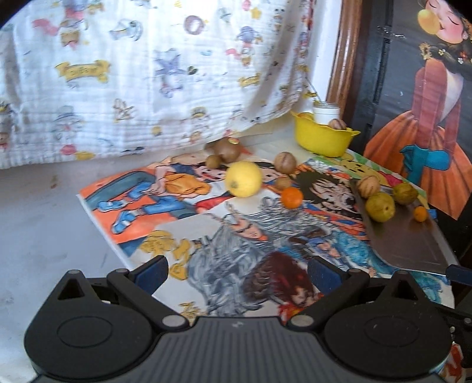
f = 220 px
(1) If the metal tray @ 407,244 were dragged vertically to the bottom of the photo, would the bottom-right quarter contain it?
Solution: yes
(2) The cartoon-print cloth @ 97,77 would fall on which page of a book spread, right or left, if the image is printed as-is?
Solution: left
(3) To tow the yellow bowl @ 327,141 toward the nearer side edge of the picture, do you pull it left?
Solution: no
